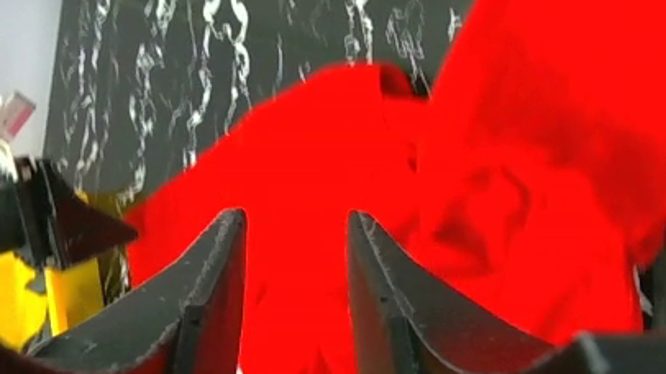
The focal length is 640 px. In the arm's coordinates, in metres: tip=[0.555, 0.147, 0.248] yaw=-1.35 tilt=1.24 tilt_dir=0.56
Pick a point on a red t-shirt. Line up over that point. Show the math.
Red t-shirt: at (558, 102)
Going straight down, the gripper lands at: (619, 252)
Offset right in the picture ≈ -0.023 m
Offset up in the picture ≈ 0.078 m
Picture right, in the arm's axes = (cos(yaw), sin(yaw)) = (cos(-1.35), sin(-1.35)) = (0.219, -0.976)
Picture up, in the arm's axes = (-sin(yaw), cos(yaw)) = (0.976, 0.219)
Move = offset right × picture right + offset up × picture up = -0.023 × (0.219, -0.976) + 0.078 × (0.976, 0.219) = (0.071, 0.040) m
New position = tip + move = (0.555, 0.147) + (0.071, 0.040) = (0.626, 0.187) m
Distance to move = √(0.071² + 0.040²) = 0.081 m
Lined up to begin with (within 0.02 m)? 0.081 ≥ 0.02, so no
